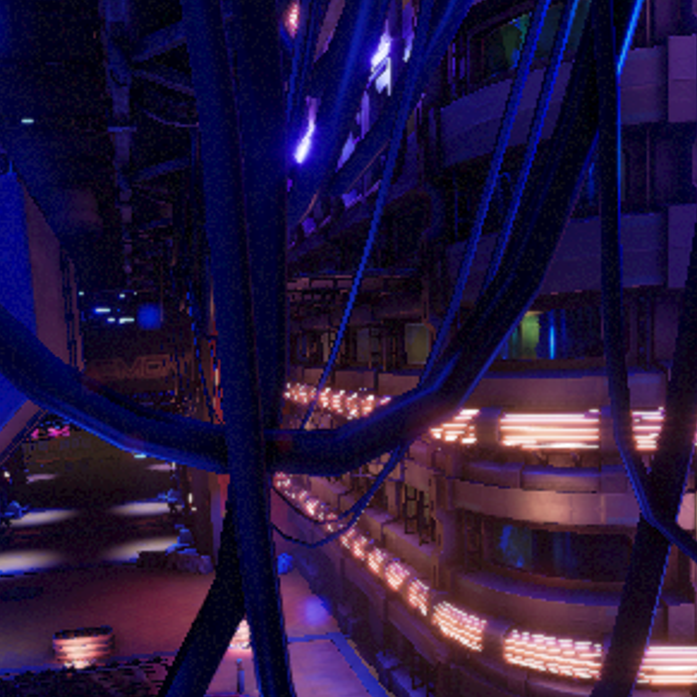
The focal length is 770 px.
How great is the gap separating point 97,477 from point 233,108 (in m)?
71.8

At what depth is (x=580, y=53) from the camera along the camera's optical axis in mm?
1838

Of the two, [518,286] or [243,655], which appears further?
[243,655]

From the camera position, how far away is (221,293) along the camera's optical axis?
1.43m

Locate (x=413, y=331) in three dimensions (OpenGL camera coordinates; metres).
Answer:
(1.67, 0.35, -22.72)

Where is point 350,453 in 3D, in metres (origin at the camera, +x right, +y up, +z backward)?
(0.00, -0.22, -1.59)

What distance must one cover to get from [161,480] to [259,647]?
66999mm

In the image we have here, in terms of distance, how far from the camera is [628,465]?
1741 millimetres

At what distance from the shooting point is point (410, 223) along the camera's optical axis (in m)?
22.6

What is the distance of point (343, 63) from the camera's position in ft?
12.6

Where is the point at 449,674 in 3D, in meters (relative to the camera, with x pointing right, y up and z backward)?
(2.42, -8.13, -18.82)

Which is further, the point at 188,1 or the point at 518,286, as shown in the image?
the point at 518,286

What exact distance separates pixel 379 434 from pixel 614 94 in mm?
829

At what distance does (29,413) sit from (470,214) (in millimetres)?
10692

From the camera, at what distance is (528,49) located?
2440mm

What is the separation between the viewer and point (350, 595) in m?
28.3

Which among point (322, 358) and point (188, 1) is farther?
point (322, 358)

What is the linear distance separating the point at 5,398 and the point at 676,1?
14.3 metres

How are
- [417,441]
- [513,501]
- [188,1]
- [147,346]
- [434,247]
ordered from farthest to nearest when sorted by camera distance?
[147,346] > [417,441] > [434,247] > [513,501] > [188,1]

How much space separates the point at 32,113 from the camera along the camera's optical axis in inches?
964

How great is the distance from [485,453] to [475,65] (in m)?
8.53

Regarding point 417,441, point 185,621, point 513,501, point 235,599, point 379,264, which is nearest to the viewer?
point 235,599

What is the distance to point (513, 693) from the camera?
56.5ft
